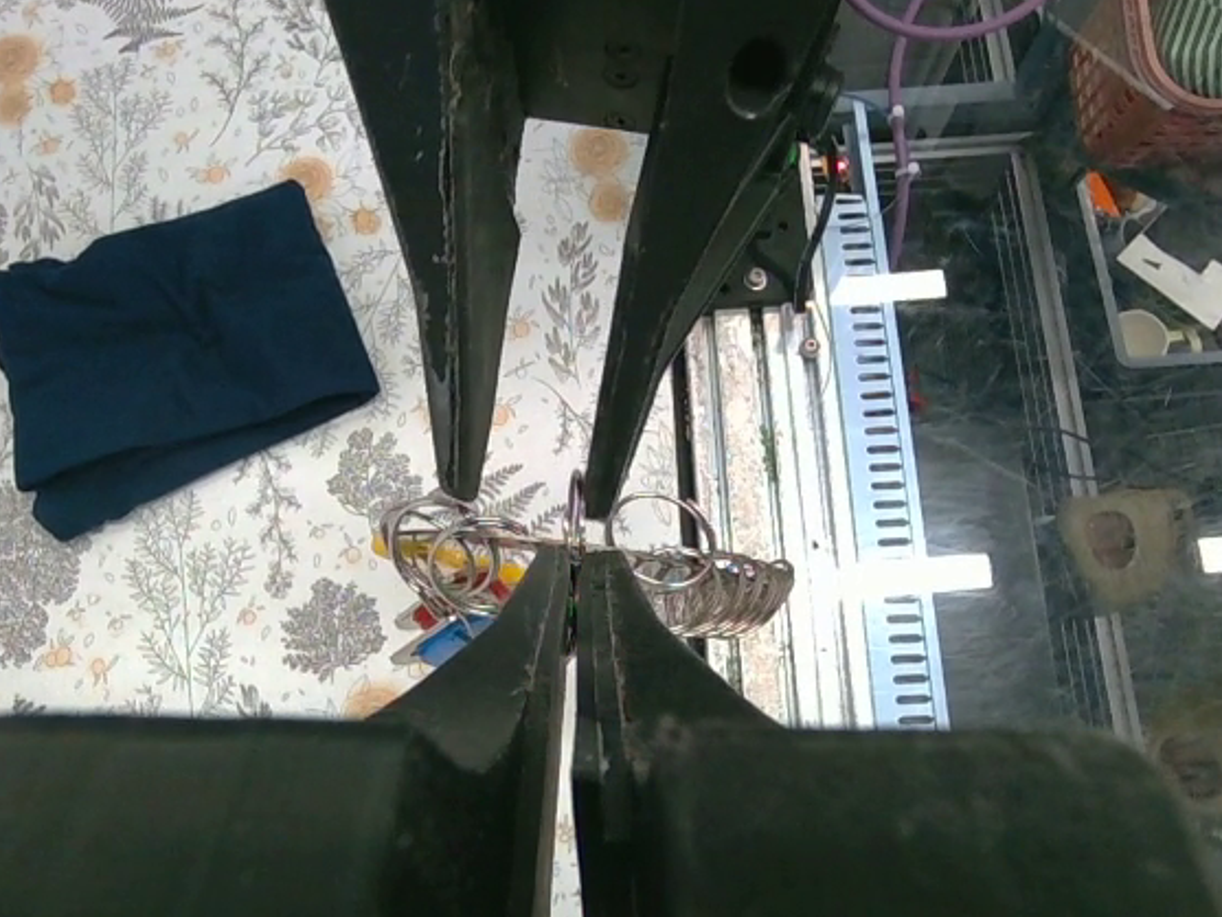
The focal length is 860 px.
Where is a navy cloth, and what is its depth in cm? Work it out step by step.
Pixel: (172, 358)
Edge pixels: (12, 412), (341, 283)
Size in the image = √((341 - 12)² + (412 - 283)²) = 353 px
Physical size ≈ 21.5 cm
Depth = focal length × physical size / size in the image = 860 × 21.5 / 353 = 52.4 cm
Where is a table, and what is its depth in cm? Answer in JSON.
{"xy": [16, 51], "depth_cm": 63.2}
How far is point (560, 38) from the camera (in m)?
0.14
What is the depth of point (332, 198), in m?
0.58
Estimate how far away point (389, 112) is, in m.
0.12
